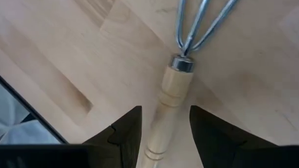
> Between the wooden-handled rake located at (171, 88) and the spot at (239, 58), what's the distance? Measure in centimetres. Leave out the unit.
4.3
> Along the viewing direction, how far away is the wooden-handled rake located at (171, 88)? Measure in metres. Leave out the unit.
0.100
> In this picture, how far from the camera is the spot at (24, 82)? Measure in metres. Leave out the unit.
0.208
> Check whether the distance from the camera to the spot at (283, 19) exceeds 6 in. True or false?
false
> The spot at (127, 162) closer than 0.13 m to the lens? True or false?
true
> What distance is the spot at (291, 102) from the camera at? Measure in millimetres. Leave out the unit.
90
